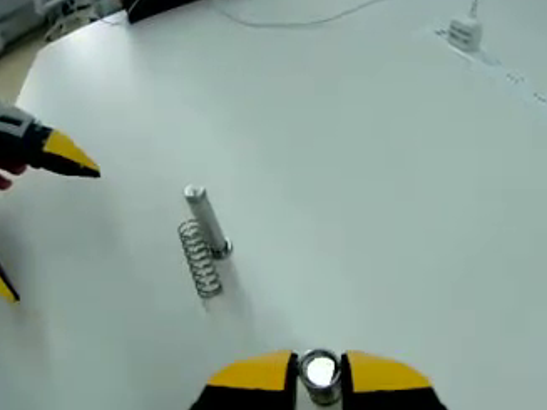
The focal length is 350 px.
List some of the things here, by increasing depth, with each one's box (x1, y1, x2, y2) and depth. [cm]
metal spring: [177, 219, 222, 300], 20.4 cm
white power plug: [448, 15, 482, 52], 37.3 cm

